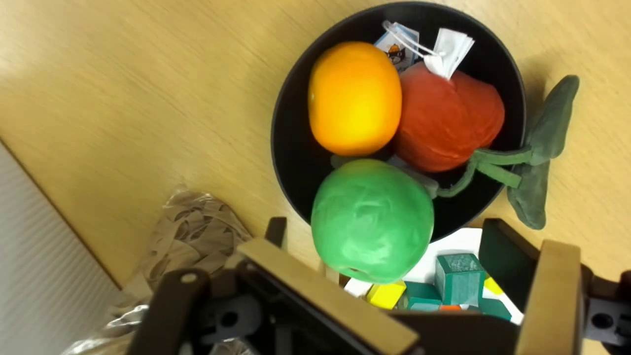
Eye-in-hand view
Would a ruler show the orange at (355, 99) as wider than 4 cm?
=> Yes
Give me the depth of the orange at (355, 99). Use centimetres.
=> 21.8 cm
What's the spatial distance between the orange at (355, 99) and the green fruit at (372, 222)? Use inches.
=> 2.9 in
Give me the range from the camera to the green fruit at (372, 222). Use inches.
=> 7.8 in
